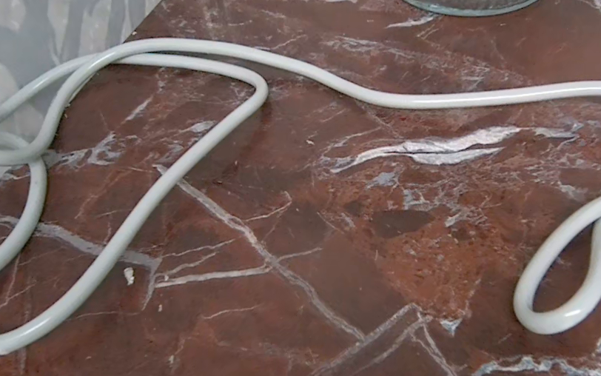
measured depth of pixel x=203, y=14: 35.5 cm.
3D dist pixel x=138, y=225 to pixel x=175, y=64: 12.3 cm.
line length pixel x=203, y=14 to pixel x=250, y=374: 24.9 cm.
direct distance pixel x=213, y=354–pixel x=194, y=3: 25.4 cm.
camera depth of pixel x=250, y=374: 18.7 cm.
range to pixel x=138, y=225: 22.3 cm.
